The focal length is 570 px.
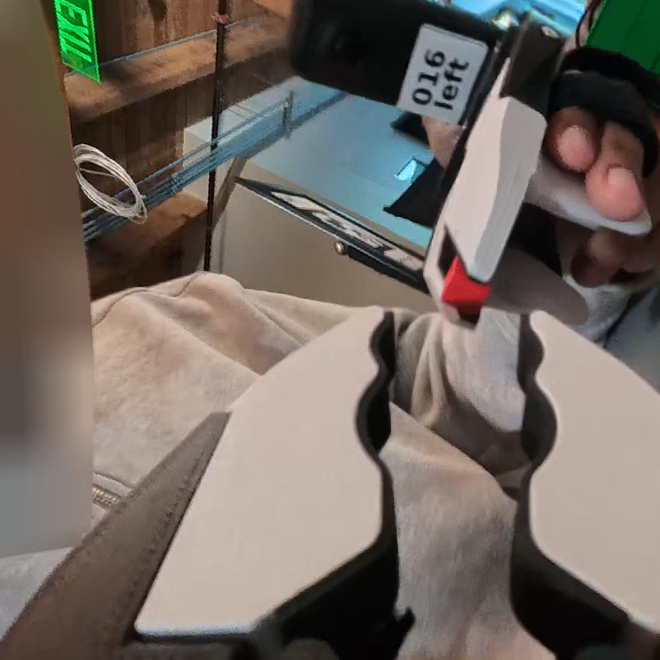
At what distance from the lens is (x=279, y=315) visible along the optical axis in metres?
0.49

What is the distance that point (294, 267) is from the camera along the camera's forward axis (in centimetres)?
508.9

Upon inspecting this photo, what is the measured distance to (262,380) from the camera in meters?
0.11

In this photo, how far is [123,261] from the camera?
4416 mm

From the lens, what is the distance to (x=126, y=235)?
4580mm

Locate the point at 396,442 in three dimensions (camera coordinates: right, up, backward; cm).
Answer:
(4.8, -7.7, -38.7)

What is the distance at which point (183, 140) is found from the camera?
482.8 cm

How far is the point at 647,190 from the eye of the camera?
186mm

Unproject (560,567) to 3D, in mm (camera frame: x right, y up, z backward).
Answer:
(28, -29, -65)

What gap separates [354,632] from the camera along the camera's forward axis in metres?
0.07

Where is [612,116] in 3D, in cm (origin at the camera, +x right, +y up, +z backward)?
(8.8, 6.6, -16.6)

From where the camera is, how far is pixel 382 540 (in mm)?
73
